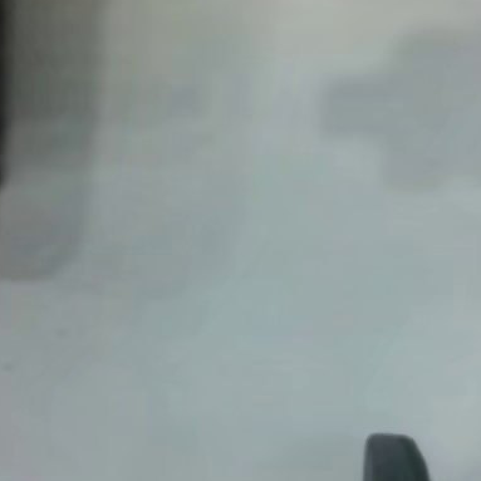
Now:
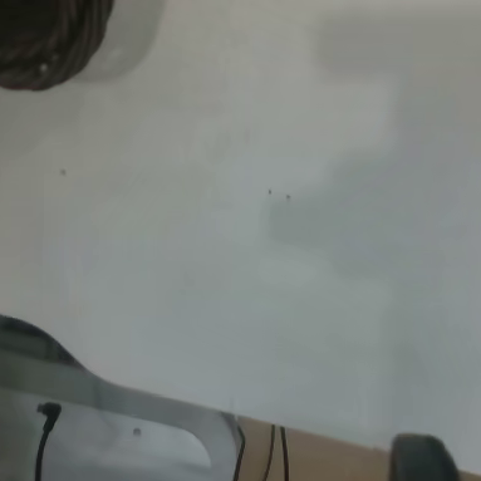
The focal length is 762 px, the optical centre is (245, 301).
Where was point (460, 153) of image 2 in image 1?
[433, 315]
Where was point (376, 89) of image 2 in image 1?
[327, 257]
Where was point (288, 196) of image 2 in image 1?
[248, 368]
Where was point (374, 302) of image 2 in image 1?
[359, 464]
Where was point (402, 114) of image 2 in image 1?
[361, 280]
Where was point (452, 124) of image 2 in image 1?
[421, 286]
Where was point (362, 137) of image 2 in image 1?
[320, 306]
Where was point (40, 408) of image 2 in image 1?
hidden
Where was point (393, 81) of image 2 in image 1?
[346, 247]
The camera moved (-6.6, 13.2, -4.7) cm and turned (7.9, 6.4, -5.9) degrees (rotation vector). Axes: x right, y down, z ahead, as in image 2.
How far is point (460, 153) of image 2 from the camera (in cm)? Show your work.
Same point in image 1: (433, 315)
Lens distortion: small
With the camera's turn undone = (433, 315) rotated by (-7.9, -6.4, 5.9) degrees = (339, 434)
Disparity in y = 434 - 153 = 281 px
Pixels from centre = 434 - 301 = 133 px
Depth = (focal length × move down - pixels from centre × move ahead) / disparity = (762 × 13.2 - 133 × (-4.7)) / 281 = (10058.4 - (-625.1)) / 281 = 10683.5 / 281 = 38.0 cm
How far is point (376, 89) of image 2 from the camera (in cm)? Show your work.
Same point in image 1: (327, 257)
Lens distortion: small
With the camera's turn undone = (327, 257) rotated by (-7.9, -6.4, 5.9) degrees = (240, 366)
Disparity in y = 366 - 89 = 277 px
Pixels from centre = 366 - 301 = 65 px
Depth = (focal length × move down - pixels from centre × move ahead) / disparity = (762 × 13.2 - 65 × (-4.7)) / 277 = (10058.4 - (-305.5)) / 277 = 10363.9 / 277 = 37.4 cm
